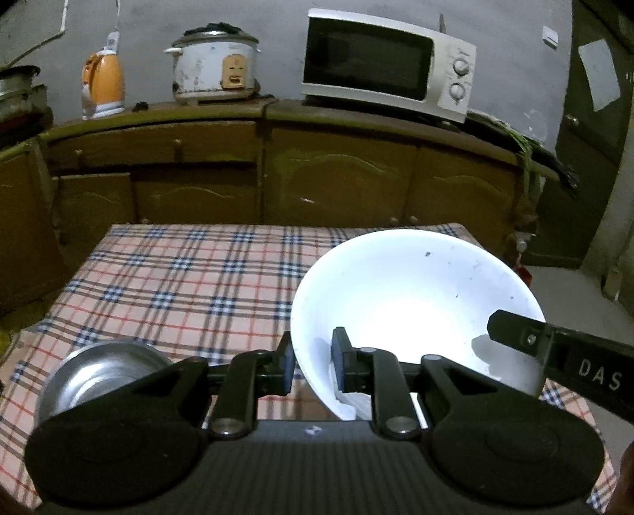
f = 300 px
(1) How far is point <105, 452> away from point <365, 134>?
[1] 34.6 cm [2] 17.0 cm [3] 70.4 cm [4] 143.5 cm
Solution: 3
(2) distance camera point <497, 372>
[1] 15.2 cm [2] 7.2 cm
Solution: 1
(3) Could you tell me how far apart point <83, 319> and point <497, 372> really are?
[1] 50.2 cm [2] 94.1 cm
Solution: 1
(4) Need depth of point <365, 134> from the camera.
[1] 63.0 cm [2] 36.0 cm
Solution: 1
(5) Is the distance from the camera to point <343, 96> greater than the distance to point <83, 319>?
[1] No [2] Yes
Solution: 2
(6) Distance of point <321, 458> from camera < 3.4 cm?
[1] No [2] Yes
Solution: 1
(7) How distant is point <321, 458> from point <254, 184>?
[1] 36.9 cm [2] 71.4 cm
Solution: 2
